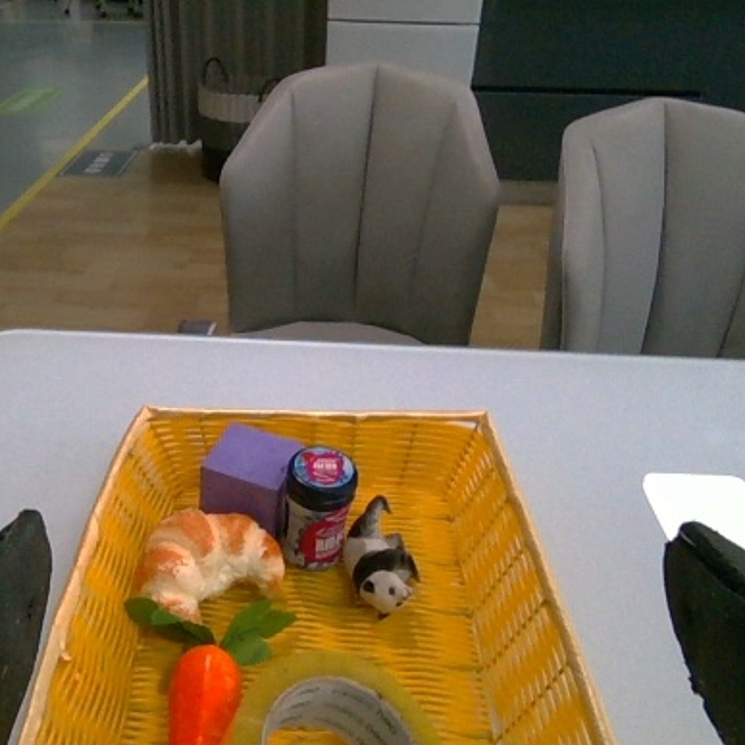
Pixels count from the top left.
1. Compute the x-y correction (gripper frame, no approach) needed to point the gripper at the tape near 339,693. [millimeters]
right: 23 mm and down: 269 mm
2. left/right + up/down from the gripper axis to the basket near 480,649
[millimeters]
right: 119 mm and down: 321 mm
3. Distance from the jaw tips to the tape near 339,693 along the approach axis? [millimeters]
about 185 mm
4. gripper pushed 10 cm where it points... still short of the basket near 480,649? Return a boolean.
true
